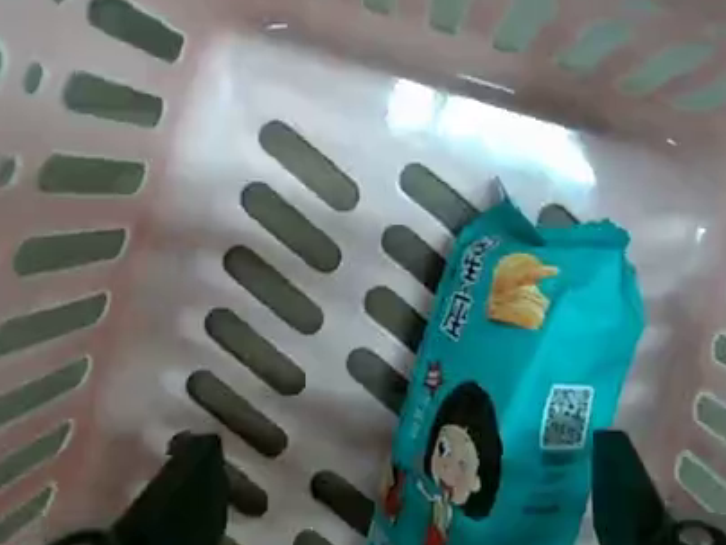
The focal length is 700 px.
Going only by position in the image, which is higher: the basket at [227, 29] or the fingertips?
the basket at [227, 29]
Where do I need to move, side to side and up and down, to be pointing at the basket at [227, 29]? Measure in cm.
left by 5.2 centimeters, then up by 9.6 centimeters
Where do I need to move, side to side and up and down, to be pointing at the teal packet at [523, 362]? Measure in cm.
right by 2.4 centimeters, then up by 2.0 centimeters
